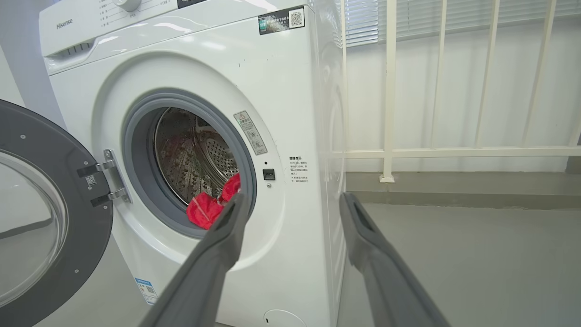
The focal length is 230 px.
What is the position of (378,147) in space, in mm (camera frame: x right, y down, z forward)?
(427, -76, 1144)

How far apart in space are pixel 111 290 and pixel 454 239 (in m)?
1.227

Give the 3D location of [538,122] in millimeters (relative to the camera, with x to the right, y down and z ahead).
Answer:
(985, -163, 893)

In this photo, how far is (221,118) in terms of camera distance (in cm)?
39.5

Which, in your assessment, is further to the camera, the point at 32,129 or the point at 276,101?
the point at 32,129

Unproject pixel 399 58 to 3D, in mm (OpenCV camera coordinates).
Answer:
(462, -447, 982)

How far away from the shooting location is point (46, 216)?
0.410 meters

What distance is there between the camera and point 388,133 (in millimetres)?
1057

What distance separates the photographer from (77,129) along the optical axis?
0.485 m

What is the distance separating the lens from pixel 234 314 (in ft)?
1.800

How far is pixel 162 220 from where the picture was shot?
1.764 feet

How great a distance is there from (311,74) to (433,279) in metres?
0.695

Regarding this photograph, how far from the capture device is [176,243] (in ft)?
1.809

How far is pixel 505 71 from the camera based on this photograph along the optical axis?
0.885m

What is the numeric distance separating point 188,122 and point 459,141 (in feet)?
3.700

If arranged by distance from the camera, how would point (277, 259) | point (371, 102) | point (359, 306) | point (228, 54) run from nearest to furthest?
point (228, 54) → point (277, 259) → point (359, 306) → point (371, 102)

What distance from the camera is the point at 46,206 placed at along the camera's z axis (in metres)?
0.409

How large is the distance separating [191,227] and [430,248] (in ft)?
2.505

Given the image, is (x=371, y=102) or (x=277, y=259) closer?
(x=277, y=259)

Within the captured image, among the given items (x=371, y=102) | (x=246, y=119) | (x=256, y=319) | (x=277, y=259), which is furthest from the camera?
(x=371, y=102)

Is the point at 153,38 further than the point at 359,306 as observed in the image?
No

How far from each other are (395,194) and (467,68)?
0.589m

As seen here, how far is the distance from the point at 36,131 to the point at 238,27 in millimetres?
425
